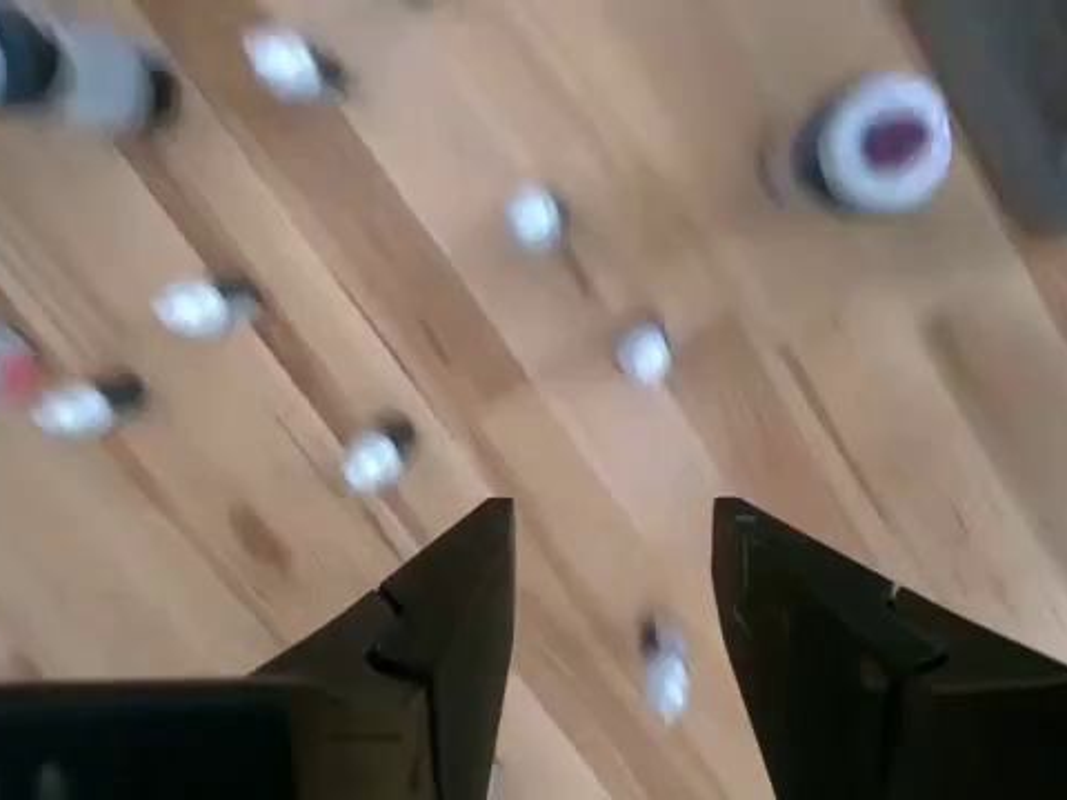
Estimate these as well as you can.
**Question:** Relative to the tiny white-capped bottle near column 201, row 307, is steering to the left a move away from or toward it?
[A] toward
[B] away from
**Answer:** A

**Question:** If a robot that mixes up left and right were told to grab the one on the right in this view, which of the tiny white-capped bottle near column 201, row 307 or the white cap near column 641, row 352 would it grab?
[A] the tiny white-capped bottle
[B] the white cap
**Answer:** A

